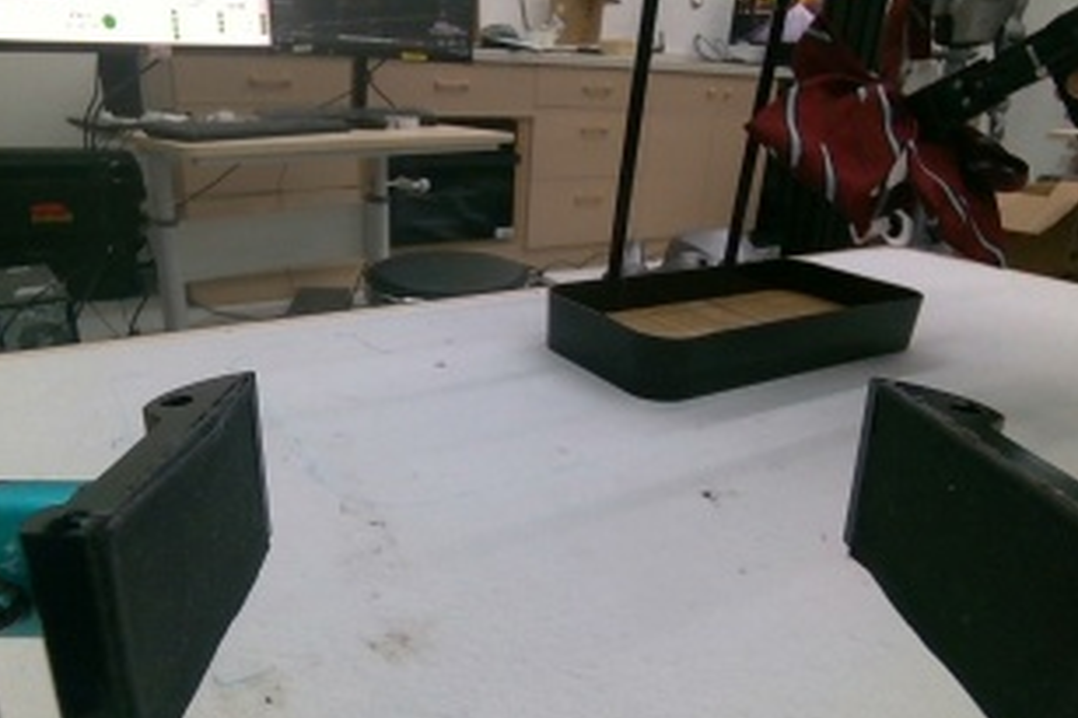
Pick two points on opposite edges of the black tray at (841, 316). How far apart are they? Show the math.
Physical size ≈ 20.1 cm
Opposite edges: (551, 348), (920, 309)
Apparent size = sqrt((920 - 551)^2 + (348 - 309)^2) = 371 px
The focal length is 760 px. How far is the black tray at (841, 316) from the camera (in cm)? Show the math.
Distance = focal length * physical size / apparent size = 760 * 20.1 / 371 = 41.2 cm
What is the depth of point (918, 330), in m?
0.455
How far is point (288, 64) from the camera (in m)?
2.369
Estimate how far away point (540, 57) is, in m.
2.696
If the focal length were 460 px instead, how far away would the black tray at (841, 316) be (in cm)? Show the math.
Distance = focal length * physical size / apparent size = 460 * 20.1 / 371 = 24.9 cm
